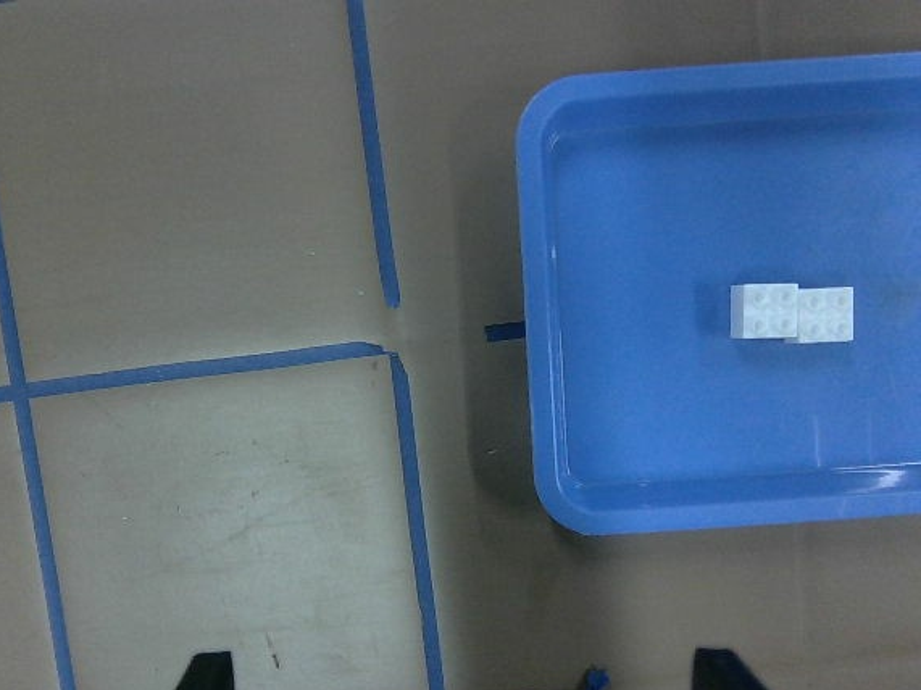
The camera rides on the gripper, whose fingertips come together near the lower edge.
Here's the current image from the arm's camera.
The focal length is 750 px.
Distance from the fingertips to the blue tray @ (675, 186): 38 centimetres.
